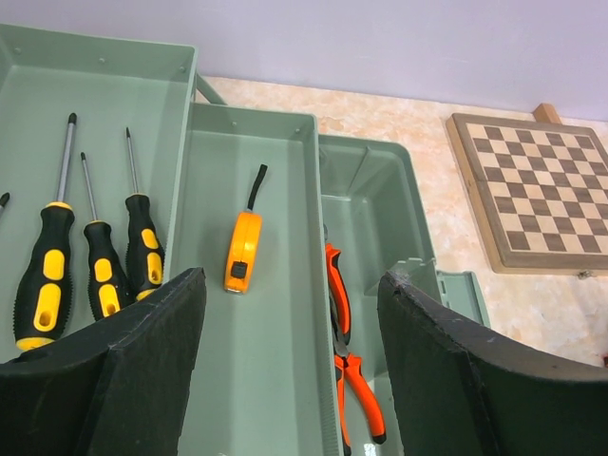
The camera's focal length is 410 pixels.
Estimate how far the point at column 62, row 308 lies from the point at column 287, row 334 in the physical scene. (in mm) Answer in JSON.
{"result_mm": 176}
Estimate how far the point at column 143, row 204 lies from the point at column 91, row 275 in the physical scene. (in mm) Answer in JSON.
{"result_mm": 64}
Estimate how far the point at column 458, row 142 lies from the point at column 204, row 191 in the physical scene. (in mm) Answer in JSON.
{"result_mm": 470}
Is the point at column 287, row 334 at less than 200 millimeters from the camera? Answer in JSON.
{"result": false}
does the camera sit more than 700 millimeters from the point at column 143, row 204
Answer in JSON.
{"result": false}
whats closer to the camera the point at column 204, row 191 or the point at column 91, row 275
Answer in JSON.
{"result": "point at column 91, row 275"}
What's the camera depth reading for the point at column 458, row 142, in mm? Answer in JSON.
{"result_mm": 691}
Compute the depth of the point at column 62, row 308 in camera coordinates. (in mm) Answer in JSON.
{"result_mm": 241}
